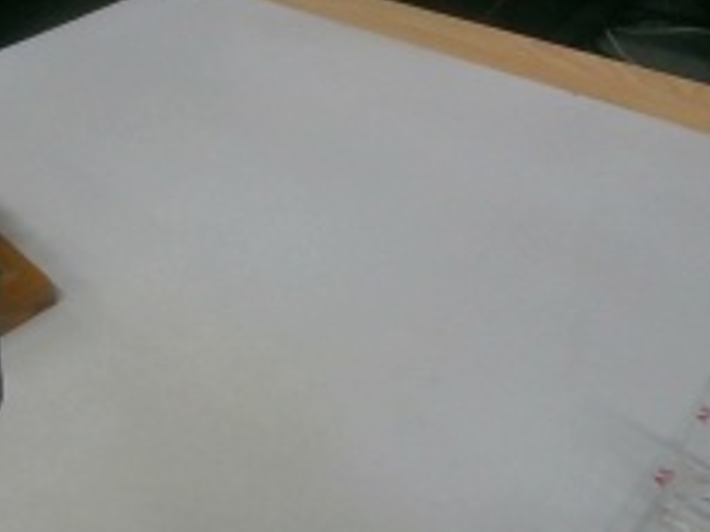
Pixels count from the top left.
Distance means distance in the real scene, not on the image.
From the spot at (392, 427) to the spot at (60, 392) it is 14 centimeters.
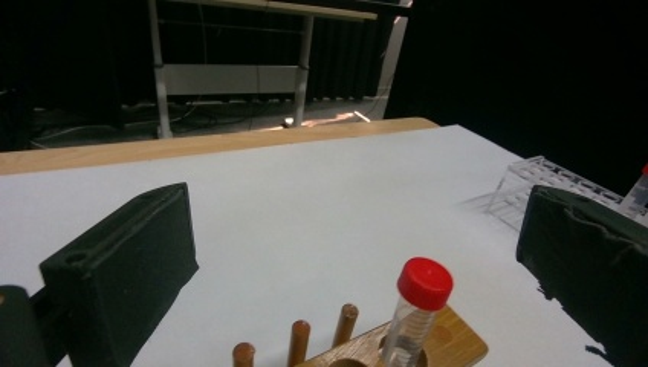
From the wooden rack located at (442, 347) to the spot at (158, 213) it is 15 centimeters.
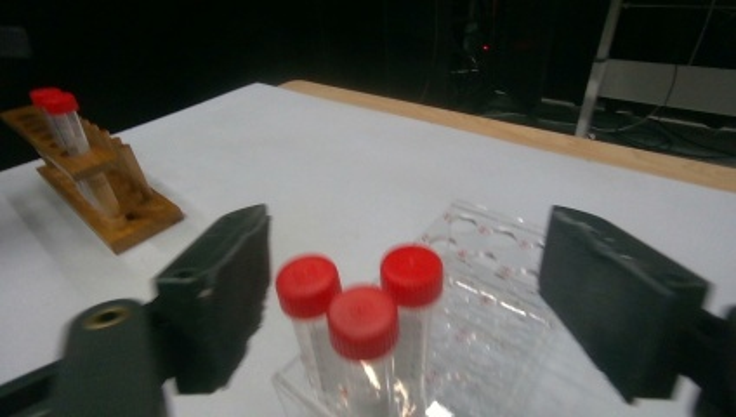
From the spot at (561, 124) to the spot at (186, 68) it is 170 centimeters.
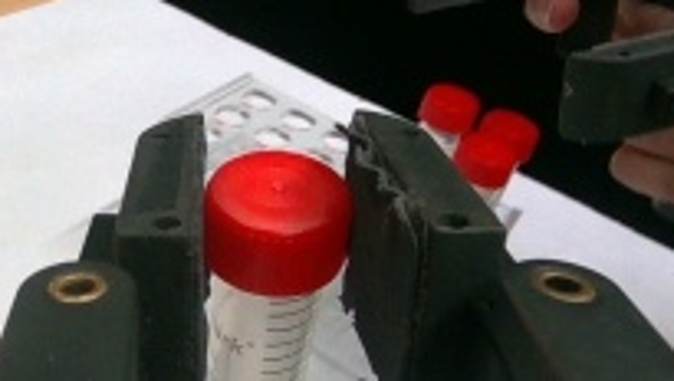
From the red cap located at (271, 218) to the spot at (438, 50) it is 101 centimeters.
